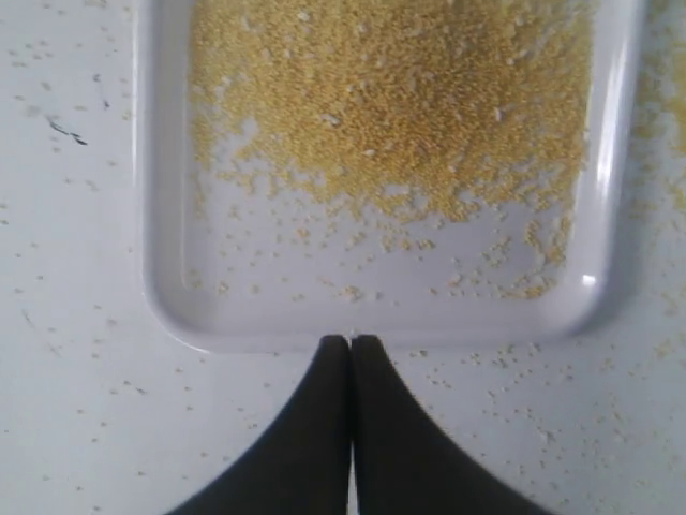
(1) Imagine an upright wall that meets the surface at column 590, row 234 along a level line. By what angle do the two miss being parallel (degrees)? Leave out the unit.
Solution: 61
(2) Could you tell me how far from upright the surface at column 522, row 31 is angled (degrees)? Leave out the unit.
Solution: 85
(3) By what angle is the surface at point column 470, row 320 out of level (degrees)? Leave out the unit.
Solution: 22
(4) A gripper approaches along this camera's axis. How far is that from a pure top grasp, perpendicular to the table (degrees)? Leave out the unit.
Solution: 15
